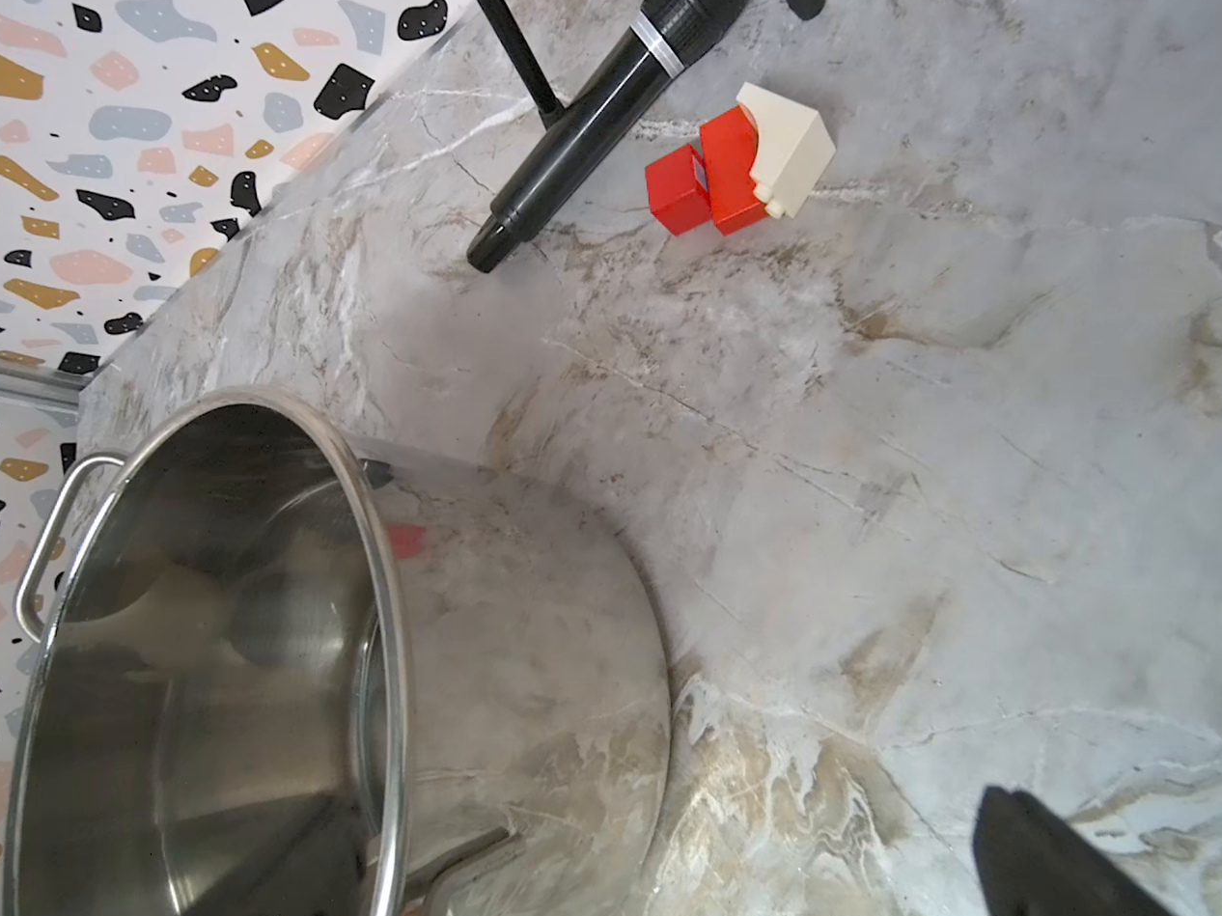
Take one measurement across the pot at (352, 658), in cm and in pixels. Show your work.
Actual size ≈ 28.6 cm
Edges: (24, 710), (668, 718)
Size in pixels = √((668 − 24)² + (718 − 710)²) = 644 px
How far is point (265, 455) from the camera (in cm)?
30.2
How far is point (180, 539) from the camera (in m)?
0.32
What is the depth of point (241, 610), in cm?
34.7
